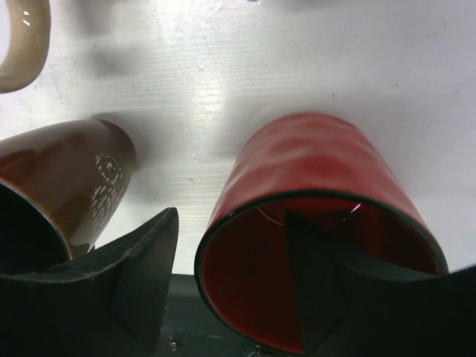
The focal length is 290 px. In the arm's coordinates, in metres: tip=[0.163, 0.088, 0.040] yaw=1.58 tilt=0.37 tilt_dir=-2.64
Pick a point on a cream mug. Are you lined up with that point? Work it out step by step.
Cream mug: pixel (22, 65)
Going straight down, the gripper lands at: (230, 214)
Offset right in the image ≈ -0.087 m
Offset up in the image ≈ 0.070 m
Image right, in the arm's axes = (cos(yaw), sin(yaw)) = (cos(1.58), sin(1.58)) = (-0.009, 1.000)
Image up, in the arm's axes = (-sin(yaw), cos(yaw)) = (-1.000, -0.009)
Move = offset right * image right + offset up * image up = -0.087 * (-0.009, 1.000) + 0.070 * (-1.000, -0.009) = (-0.069, -0.088) m
Goal = tip + move = (0.163, 0.088) + (-0.069, -0.088) = (0.094, 0.000) m
Length of the move = sqrt((-0.069)^2 + (-0.088)^2) = 0.112 m
Lined up (within 0.02 m)? 0.112 >= 0.02, so no
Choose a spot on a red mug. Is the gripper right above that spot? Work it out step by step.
Red mug: pixel (308, 163)
Going straight down, the gripper lands at: (230, 214)
Offset right in the image ≈ 0.031 m
Offset up in the image ≈ 0.046 m
Image right, in the arm's axes = (cos(yaw), sin(yaw)) = (cos(1.58), sin(1.58)) = (-0.009, 1.000)
Image up, in the arm's axes = (-sin(yaw), cos(yaw)) = (-1.000, -0.009)
Move = offset right * image right + offset up * image up = 0.031 * (-0.009, 1.000) + 0.046 * (-1.000, -0.009) = (-0.046, 0.031) m
Goal = tip + move = (0.163, 0.088) + (-0.046, 0.031) = (0.117, 0.119) m
Length of the move = sqrt((-0.046)^2 + 0.031^2) = 0.055 m
Lined up (within 0.02 m)? 0.055 >= 0.02, so no
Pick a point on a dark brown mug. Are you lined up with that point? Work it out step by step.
Dark brown mug: pixel (67, 171)
Going straight down, the gripper lands at: (230, 214)
Offset right in the image ≈ -0.068 m
Offset up in the image ≈ 0.030 m
Image right, in the arm's axes = (cos(yaw), sin(yaw)) = (cos(1.58), sin(1.58)) = (-0.009, 1.000)
Image up, in the arm's axes = (-sin(yaw), cos(yaw)) = (-1.000, -0.009)
Move = offset right * image right + offset up * image up = -0.068 * (-0.009, 1.000) + 0.030 * (-1.000, -0.009) = (-0.029, -0.068) m
Goal = tip + move = (0.163, 0.088) + (-0.029, -0.068) = (0.134, 0.020) m
Length of the move = sqrt((-0.029)^2 + (-0.068)^2) = 0.074 m
Lined up (within 0.02 m)? 0.074 >= 0.02, so no
